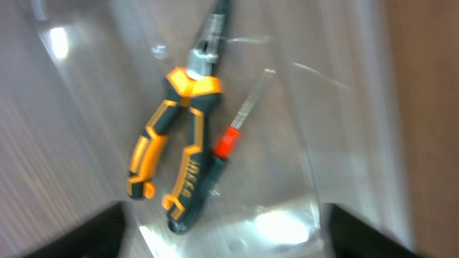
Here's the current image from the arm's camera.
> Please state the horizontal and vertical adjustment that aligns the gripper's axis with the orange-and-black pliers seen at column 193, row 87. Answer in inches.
left 0.9 inches; up 1.2 inches
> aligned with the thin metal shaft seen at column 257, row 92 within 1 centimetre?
no
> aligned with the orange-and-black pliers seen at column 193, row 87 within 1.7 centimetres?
no
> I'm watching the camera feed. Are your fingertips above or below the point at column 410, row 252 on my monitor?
above
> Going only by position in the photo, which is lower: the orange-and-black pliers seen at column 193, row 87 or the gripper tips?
the gripper tips
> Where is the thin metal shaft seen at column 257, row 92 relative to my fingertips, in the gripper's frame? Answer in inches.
right 0.9 inches; up 0.9 inches; forward 3.9 inches
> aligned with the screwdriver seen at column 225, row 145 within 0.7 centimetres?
no
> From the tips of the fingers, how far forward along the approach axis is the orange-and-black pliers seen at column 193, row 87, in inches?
about 3.2 inches
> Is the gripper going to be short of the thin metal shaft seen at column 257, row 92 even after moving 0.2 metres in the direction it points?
no
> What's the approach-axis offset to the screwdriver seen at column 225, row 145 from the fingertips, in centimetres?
about 8.9 centimetres
